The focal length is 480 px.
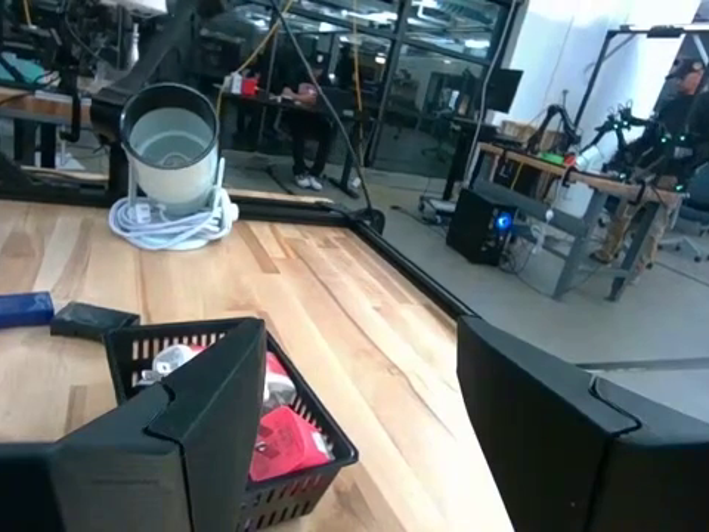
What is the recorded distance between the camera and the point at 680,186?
3.12m

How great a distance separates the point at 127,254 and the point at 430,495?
42.7cm

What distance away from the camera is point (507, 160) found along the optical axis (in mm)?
3522

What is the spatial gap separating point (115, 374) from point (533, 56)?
416.4cm

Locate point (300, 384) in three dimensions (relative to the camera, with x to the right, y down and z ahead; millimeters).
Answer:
(-35, 77, 311)

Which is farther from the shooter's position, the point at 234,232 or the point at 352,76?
the point at 352,76

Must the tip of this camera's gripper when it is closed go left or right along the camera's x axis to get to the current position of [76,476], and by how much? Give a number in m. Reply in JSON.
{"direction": "left", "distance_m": 0.027}

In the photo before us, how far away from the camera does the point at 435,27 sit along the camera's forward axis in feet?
13.44

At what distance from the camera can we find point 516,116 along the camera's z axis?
3.86m

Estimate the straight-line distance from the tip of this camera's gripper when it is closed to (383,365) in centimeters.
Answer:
35.5

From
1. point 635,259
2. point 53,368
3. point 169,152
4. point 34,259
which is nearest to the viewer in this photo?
point 53,368

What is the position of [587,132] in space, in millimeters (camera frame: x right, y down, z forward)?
(1699, -979, 3602)

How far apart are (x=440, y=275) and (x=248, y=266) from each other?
2.53m

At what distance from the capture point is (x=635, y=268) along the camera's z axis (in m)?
3.32

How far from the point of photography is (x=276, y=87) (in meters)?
3.70

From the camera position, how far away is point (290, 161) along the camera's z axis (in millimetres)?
4308

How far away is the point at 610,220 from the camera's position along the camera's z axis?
3.40m

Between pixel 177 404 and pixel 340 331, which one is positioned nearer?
pixel 177 404

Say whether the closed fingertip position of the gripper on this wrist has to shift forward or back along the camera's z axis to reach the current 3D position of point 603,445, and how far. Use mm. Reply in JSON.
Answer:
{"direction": "back", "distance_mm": 50}

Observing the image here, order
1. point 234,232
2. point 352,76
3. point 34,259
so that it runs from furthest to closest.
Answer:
point 352,76, point 234,232, point 34,259

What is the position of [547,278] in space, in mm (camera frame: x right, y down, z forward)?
(1288, 85, 3295)

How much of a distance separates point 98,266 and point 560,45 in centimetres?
404.7

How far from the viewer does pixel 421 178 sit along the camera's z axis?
4550mm

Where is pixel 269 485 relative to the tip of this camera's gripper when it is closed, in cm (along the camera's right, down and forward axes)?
(-4.7, 9.1, 12.8)

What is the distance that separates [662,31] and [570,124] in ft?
3.00

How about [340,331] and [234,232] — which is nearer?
[340,331]

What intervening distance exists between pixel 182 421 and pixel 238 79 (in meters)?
3.75
